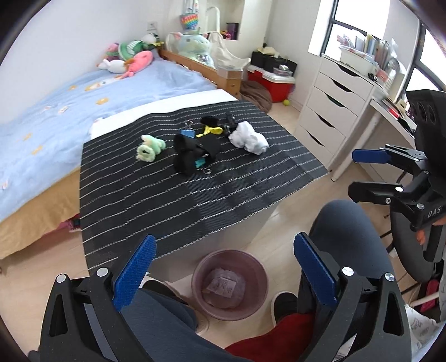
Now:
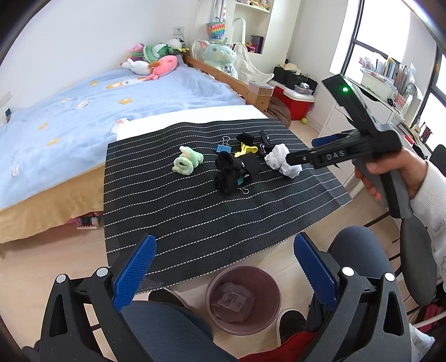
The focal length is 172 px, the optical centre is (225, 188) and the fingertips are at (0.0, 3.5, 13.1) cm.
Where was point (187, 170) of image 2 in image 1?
[150, 157]
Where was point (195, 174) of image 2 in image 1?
[158, 160]
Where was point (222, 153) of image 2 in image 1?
[177, 136]
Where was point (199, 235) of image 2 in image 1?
[161, 217]
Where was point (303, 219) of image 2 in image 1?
[271, 194]
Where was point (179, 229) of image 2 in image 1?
[143, 212]
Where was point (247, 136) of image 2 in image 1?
[210, 118]
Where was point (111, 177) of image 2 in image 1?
[86, 174]
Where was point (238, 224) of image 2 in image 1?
[198, 203]
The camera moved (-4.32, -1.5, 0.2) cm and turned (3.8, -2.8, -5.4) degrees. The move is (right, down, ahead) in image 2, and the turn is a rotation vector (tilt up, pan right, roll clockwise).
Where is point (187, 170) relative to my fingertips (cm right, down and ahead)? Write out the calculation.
In image 1: (150, 157)
Lens distortion: too large to triangulate
Depth by eye ≈ 24.9 cm
Right of the camera = (x − centre x) × depth ÷ focal length = (187 − 225) × 24.9 ÷ 172 = -5.5 cm
Down from the camera = (y − centre y) × depth ÷ focal length = (170 − 188) × 24.9 ÷ 172 = -2.6 cm
Offset = (right, down, depth) − fingertips = (-5.5, -2.6, 24.9) − (0.0, 3.5, 13.1) = (-5.5, -6.1, 11.8) cm
Is that point where the fingertips would close? no
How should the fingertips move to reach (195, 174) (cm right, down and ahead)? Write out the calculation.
In image 1: (158, 160)
Lens distortion: too large to triangulate
Depth by eye ≈ 26.3 cm
Right of the camera = (x − centre x) × depth ÷ focal length = (195 − 225) × 26.3 ÷ 172 = -4.6 cm
Down from the camera = (y − centre y) × depth ÷ focal length = (174 − 188) × 26.3 ÷ 172 = -2.1 cm
Offset = (right, down, depth) − fingertips = (-4.6, -2.1, 26.3) − (0.0, 3.5, 13.1) = (-4.6, -5.6, 13.2) cm
Is that point where the fingertips would close? no
